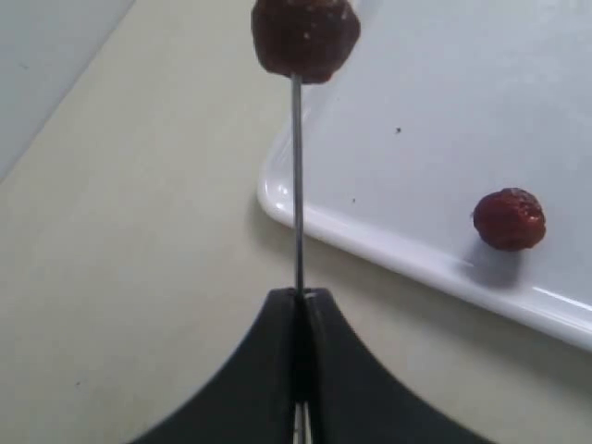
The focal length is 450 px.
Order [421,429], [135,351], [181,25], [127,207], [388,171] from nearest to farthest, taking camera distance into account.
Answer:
[421,429], [388,171], [135,351], [127,207], [181,25]

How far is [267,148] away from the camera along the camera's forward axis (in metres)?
0.292

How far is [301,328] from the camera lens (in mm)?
105

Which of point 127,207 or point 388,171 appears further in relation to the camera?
point 127,207

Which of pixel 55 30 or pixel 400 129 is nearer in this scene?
pixel 400 129

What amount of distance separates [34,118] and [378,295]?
375 mm

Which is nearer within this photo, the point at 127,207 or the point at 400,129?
the point at 400,129

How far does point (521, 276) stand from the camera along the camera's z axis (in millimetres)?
192

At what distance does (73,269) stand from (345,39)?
0.969ft

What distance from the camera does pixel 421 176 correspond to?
23.2 cm

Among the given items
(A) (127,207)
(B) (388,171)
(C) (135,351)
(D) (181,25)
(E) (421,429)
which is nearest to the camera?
(E) (421,429)

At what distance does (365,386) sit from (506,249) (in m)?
0.140

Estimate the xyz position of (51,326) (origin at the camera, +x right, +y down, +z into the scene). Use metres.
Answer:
(-0.163, 0.084, 0.309)

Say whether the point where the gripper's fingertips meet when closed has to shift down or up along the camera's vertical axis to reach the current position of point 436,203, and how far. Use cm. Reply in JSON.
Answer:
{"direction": "up", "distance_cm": 3.1}

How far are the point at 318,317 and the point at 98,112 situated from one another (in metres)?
0.364

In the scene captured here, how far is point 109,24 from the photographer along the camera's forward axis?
453mm

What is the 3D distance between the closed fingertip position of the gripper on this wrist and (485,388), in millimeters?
106

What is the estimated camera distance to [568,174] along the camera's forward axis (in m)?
0.201

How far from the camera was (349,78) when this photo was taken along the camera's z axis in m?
0.283

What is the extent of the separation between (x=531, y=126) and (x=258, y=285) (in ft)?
0.520

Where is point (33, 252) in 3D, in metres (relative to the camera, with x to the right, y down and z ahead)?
(-0.200, 0.040, 0.354)

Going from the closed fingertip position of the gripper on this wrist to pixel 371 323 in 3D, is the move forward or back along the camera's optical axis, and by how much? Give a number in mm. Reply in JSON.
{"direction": "forward", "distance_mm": 94}

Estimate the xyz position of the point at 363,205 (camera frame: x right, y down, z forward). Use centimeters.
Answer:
(3.6, 0.2, 24.0)

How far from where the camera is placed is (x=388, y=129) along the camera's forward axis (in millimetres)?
253

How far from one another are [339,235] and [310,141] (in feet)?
0.226

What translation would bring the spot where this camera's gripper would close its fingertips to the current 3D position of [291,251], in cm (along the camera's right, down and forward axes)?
(-0.3, -0.5, 13.0)

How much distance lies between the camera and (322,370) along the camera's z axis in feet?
0.261
